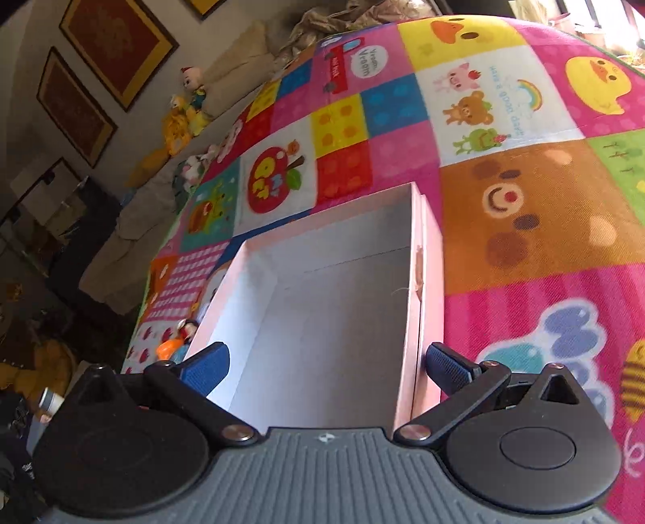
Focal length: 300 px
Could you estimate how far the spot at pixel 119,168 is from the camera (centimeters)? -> 190.4 centimeters
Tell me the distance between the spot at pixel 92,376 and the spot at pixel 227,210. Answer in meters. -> 0.565 meters
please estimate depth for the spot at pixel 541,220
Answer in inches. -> 7.9 inches
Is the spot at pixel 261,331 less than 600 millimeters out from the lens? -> yes
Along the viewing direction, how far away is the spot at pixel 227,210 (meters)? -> 0.592 meters
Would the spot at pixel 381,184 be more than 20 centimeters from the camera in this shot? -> yes
